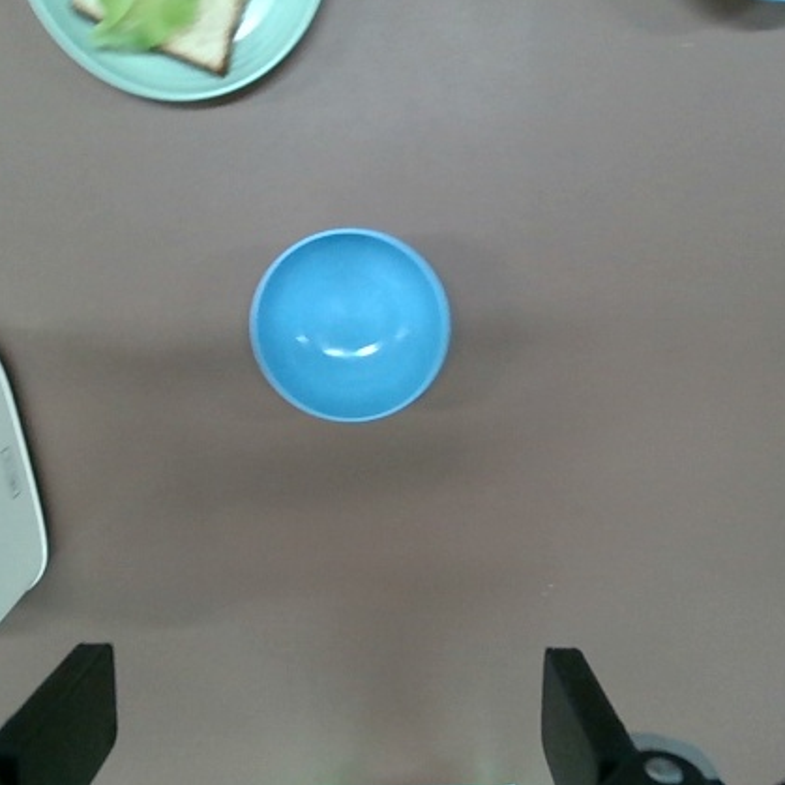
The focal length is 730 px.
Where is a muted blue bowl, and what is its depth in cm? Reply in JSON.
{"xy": [351, 325], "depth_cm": 53.5}
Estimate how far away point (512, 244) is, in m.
0.53
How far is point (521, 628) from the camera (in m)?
0.62
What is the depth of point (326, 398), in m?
0.52
